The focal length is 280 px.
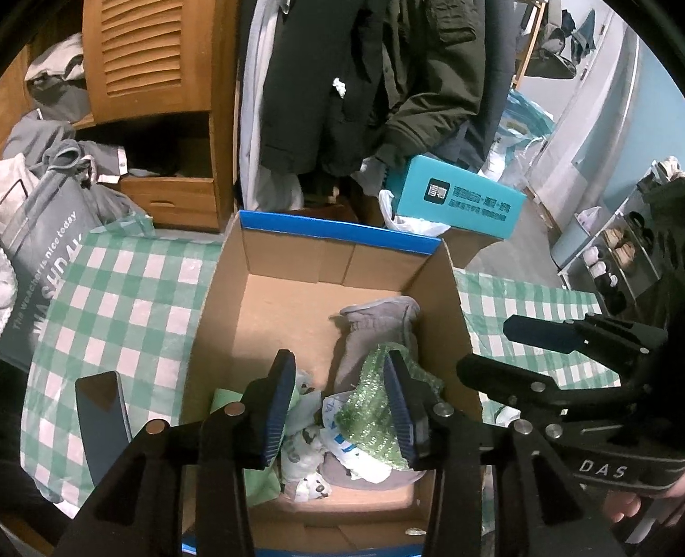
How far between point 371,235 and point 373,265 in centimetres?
5.0

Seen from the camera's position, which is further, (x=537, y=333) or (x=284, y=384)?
(x=537, y=333)

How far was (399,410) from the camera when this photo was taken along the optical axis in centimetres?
8.6

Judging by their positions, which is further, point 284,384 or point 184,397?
point 184,397

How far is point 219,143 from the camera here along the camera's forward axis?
58.8 cm

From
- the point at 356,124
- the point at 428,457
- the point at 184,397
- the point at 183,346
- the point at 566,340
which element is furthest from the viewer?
the point at 356,124

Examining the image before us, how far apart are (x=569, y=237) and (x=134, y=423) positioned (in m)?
1.764

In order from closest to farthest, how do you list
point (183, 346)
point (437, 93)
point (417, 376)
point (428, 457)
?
point (428, 457), point (417, 376), point (183, 346), point (437, 93)

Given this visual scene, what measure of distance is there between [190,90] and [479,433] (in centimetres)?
70.3

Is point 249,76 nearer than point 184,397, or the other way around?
point 184,397

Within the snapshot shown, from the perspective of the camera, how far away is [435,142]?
18.59 inches

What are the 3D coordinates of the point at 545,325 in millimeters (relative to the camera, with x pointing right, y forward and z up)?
(129, 137, -29)

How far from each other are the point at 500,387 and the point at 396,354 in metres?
0.052

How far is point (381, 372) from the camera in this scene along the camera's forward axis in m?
0.224

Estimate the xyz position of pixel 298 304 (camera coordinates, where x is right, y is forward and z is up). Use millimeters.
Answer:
(-55, 337, -33)

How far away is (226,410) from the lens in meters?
0.074

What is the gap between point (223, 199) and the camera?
73.9cm

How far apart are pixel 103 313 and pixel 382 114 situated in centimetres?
64.4

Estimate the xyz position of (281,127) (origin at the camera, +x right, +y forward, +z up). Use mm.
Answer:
(-117, 462, 292)

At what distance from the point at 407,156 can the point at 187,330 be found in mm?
475

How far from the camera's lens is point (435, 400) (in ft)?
0.271

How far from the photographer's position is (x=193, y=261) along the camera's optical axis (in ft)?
1.108

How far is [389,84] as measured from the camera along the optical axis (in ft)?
1.533
